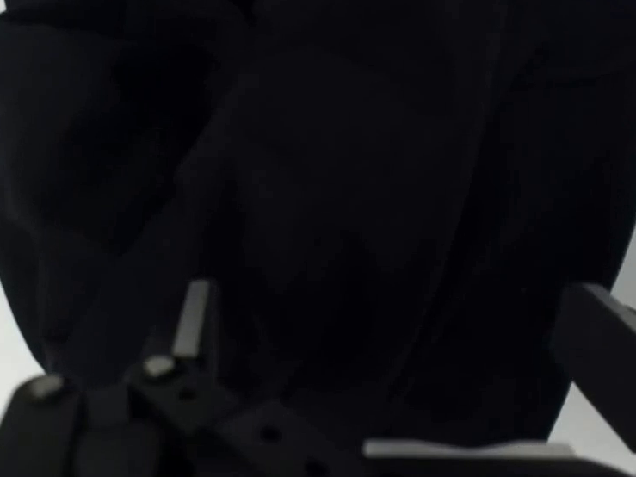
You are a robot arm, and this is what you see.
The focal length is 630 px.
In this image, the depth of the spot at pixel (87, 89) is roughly 0.23 m.
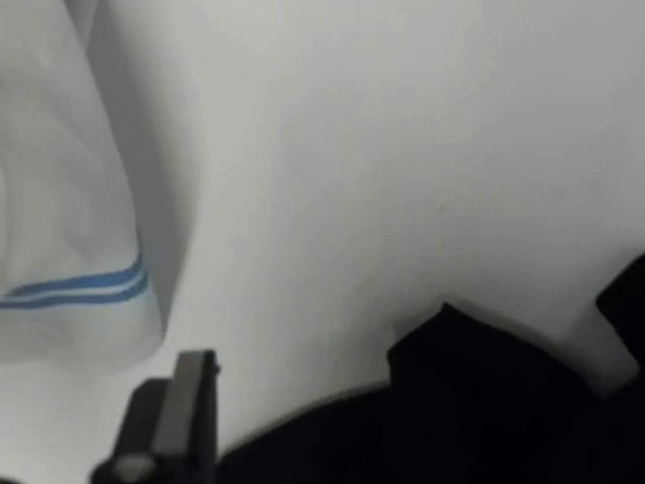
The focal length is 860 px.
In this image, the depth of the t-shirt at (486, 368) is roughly 0.33 m.
